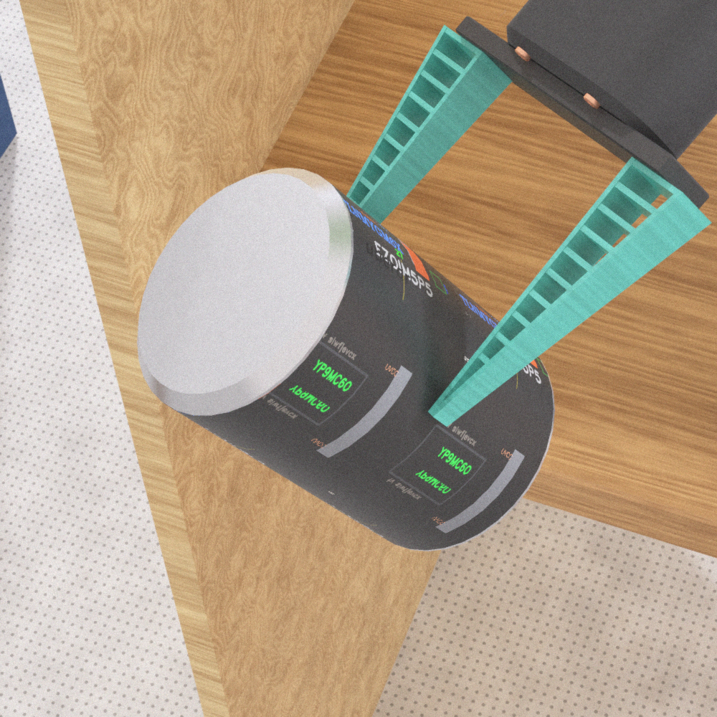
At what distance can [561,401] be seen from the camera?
82.1cm

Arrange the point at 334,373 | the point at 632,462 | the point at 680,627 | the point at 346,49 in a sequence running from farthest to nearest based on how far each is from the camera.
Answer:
the point at 680,627 > the point at 346,49 > the point at 632,462 > the point at 334,373

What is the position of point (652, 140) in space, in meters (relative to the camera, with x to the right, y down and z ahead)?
(0.079, -0.058, 0.481)

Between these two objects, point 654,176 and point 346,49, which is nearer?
point 654,176

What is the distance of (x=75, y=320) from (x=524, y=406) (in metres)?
1.444

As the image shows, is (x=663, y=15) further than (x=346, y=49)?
No

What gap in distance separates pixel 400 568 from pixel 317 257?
1.126 meters

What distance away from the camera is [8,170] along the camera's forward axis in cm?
204.5

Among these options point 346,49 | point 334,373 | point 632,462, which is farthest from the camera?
point 346,49

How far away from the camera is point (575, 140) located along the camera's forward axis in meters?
0.914

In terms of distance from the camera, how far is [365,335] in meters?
0.464

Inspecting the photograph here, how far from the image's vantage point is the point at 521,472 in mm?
519

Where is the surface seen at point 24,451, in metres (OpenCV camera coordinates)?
(-0.340, 0.095, 1.822)

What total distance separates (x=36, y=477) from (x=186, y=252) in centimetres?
134.6

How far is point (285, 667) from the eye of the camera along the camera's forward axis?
126.5cm

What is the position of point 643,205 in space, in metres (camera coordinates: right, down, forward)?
(0.074, -0.040, 0.466)

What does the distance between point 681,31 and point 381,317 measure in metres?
0.110

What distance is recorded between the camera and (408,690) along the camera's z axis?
5.421 feet

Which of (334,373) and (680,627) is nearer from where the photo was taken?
(334,373)

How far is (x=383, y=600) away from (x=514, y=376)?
1038 mm

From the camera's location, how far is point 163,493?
939 millimetres

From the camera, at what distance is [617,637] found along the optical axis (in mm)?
1676

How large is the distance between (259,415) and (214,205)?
0.067 meters
